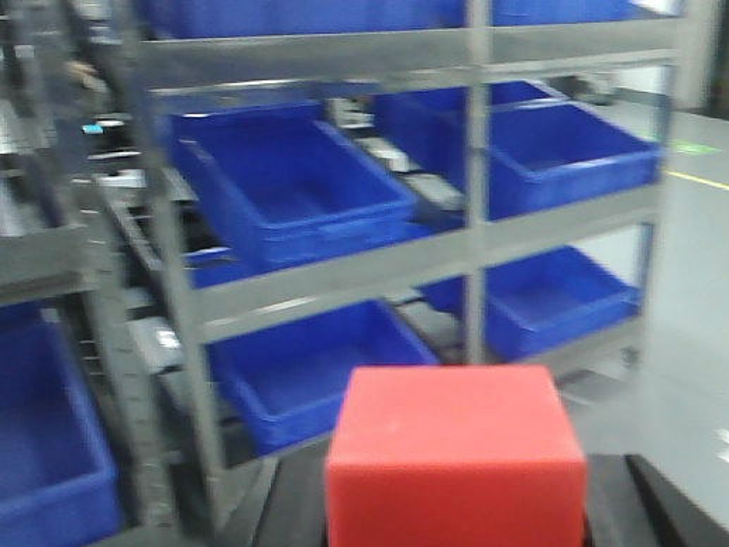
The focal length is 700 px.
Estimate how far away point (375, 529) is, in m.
0.086
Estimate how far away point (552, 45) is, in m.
1.448
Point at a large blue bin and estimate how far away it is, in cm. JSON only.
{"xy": [58, 478], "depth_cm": 129.7}
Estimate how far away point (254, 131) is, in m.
1.655
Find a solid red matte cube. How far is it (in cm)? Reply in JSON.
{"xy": [456, 465], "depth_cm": 8.4}
